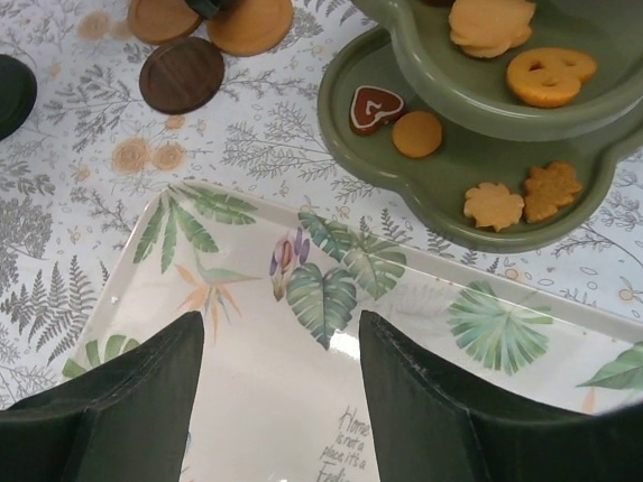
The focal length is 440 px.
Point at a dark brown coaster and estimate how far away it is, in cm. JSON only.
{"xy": [183, 74], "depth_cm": 44.0}
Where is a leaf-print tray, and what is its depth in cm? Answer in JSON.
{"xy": [279, 279], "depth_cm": 36.4}
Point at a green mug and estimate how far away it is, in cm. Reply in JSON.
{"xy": [210, 7], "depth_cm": 41.2}
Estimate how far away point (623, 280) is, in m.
0.32
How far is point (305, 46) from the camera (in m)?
0.43
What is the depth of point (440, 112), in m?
0.23
